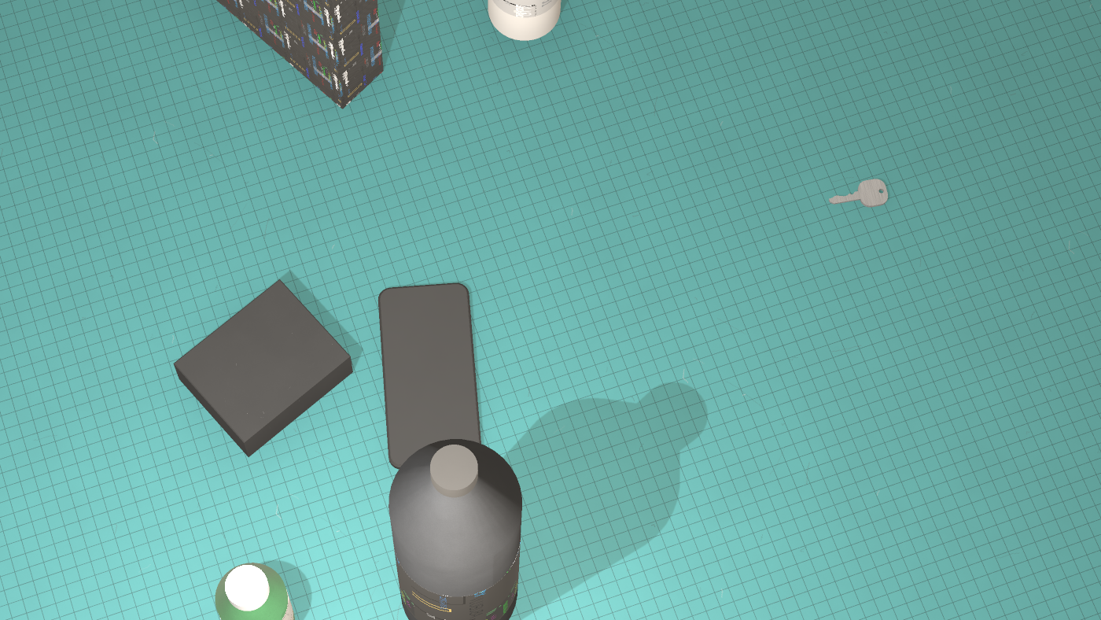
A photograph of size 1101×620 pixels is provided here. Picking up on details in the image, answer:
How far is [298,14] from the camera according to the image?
1790 mm

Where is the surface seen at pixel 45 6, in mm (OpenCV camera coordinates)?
(-416, -249, 1913)

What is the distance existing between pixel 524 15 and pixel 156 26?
1.000 ft

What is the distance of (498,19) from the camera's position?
189.8 cm

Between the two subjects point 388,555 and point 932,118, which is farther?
point 932,118

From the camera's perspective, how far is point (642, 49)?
1914 mm

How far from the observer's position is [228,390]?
1.758 m

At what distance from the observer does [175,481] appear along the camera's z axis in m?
1.770

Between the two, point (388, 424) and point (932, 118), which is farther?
point (932, 118)

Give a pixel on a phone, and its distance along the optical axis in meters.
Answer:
[427,367], 1.800 meters

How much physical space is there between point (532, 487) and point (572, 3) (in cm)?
41.9

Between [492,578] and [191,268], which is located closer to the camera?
[492,578]

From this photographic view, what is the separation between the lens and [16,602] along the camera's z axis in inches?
68.26

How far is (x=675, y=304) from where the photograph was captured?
1.833 m

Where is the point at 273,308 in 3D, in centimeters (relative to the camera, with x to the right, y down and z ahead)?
(-21.3, -0.1, 178.2)

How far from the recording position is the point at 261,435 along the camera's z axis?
176.1 cm

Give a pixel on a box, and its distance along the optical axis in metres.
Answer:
(263, 367), 1.765 metres

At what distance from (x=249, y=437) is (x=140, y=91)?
326 millimetres

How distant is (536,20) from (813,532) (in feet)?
1.542
